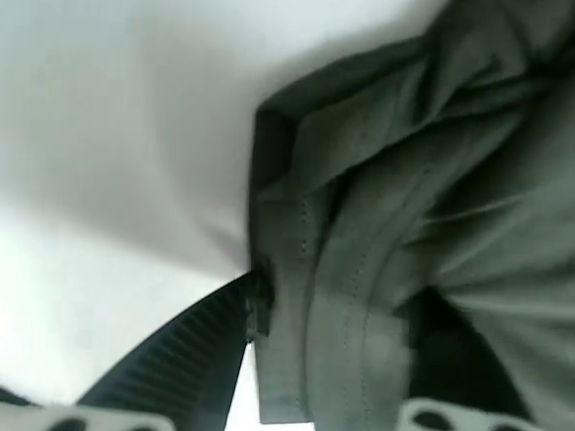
hey which is further back, the point at (116, 329) or the point at (23, 27) Answer: The point at (116, 329)
How far apart are the point at (23, 27) and the point at (297, 36) in real space, point to point in cm? Answer: 5.1 centimeters
For this image, determine the depth of the point at (76, 333). Answer in cm. Answer: 13.4 centimeters
Where along the depth axis is the point at (462, 333), counting from the camera in cm? Answer: 10.1 centimeters
Does the gap between the lens and the point at (45, 34) exceed 10 centimeters? (yes/no) Answer: No
